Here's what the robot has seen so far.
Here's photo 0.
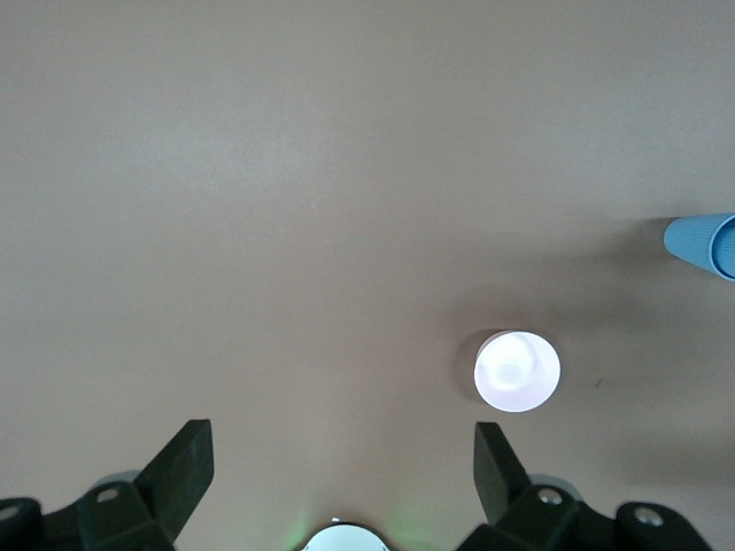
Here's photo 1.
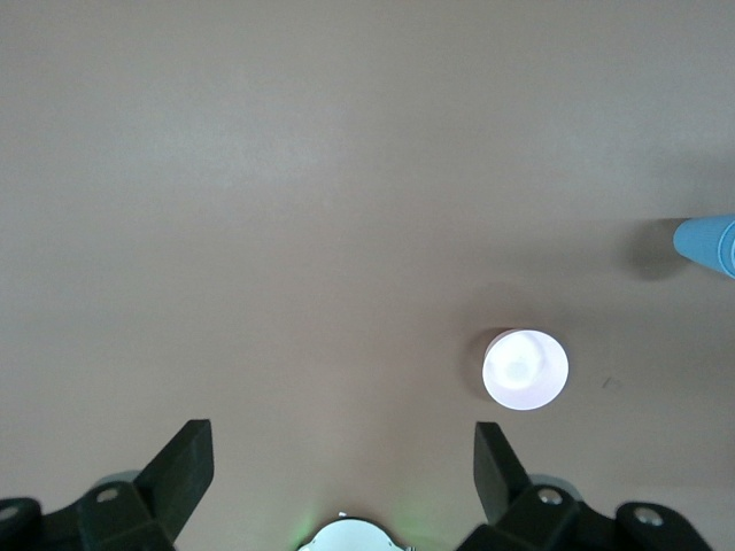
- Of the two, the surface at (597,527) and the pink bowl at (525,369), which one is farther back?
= pink bowl at (525,369)
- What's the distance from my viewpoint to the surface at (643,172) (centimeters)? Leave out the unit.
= 60.7
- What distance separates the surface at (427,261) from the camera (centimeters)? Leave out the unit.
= 64.0
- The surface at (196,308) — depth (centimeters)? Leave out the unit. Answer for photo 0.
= 65.4
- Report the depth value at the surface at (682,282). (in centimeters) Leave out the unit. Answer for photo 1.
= 63.4
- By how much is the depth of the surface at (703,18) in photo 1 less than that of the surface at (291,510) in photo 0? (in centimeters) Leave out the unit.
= 14.9
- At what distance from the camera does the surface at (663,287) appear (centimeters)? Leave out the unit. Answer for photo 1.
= 63.7
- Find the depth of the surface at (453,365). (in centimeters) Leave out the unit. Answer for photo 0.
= 66.3
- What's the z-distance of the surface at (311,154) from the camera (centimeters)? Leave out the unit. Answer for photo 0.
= 60.8
